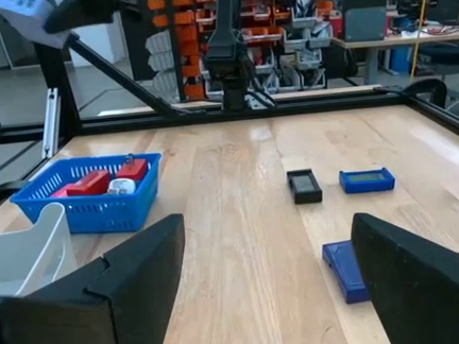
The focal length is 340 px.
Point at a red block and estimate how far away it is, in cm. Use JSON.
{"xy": [134, 170], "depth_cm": 42.4}
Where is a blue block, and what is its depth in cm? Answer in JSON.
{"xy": [337, 251], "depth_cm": 31.4}
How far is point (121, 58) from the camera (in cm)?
501.0
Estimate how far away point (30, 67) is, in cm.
556.2
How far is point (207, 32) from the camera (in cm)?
245.3
